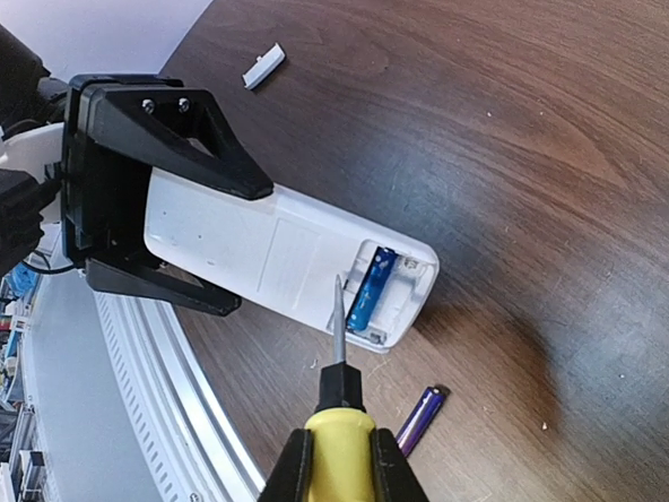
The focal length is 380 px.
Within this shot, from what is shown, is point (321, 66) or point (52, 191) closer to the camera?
point (52, 191)

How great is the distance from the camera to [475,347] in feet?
0.576

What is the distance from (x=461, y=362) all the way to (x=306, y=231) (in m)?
0.101

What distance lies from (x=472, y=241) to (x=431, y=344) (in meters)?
0.057

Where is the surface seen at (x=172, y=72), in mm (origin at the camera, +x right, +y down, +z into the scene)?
(-242, -263, 494)

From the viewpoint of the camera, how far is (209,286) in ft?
0.560

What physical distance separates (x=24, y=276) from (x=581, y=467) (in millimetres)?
983

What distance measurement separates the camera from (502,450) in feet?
0.503

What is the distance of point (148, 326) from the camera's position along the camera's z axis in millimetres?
345

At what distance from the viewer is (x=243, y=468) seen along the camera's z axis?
23.5 centimetres

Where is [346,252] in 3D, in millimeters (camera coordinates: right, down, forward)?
(5, 1, 150)

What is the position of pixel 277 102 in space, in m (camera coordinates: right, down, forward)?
(-0.050, -0.129, 0.316)

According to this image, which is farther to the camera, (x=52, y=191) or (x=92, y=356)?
(x=92, y=356)

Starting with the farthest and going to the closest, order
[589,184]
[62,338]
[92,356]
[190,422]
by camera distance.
[62,338] → [92,356] → [190,422] → [589,184]

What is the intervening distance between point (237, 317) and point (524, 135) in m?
0.225

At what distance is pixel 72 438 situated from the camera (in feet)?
1.343

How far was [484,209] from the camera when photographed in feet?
0.625

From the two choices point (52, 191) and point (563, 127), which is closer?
point (52, 191)

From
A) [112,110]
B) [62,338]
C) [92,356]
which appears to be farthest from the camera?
[62,338]

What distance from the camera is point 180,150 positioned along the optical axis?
132 millimetres

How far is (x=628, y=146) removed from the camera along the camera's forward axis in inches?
5.92

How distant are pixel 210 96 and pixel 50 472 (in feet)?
2.257
